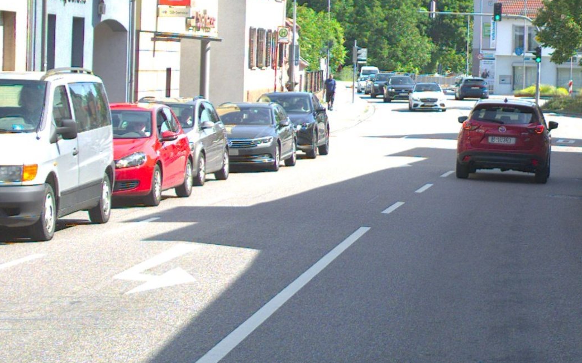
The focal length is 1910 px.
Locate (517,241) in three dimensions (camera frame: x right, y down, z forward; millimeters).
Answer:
(2720, 719, 22938)

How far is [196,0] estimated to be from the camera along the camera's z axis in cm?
4832

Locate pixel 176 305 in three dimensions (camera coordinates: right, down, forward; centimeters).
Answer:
(-84, 91, 1414)

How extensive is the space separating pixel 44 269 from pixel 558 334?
5323mm

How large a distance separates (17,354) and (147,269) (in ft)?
18.8

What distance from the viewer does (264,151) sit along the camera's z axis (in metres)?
39.5

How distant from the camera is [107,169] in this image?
21.3 m

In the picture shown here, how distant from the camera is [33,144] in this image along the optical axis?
66.3 feet

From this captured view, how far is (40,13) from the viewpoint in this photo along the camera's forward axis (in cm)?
3454

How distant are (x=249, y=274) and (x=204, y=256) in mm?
1785

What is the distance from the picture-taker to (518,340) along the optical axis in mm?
13445

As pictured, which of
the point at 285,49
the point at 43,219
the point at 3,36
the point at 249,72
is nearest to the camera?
the point at 43,219

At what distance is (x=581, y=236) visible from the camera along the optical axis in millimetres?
24510

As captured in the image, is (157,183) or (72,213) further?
(157,183)

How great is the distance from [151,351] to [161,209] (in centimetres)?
1493

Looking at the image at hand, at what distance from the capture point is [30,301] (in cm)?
1424

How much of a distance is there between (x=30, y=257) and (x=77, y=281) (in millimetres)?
2458

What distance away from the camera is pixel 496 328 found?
14.1 m

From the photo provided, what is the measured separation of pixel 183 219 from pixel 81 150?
3.26 meters

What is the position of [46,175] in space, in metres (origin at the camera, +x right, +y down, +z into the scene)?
(-2.57, -0.06, 20.26)

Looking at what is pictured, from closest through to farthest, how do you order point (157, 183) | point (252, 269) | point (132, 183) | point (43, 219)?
point (252, 269) → point (43, 219) → point (132, 183) → point (157, 183)

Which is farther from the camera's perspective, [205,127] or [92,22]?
[92,22]

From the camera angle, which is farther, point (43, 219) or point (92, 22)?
point (92, 22)
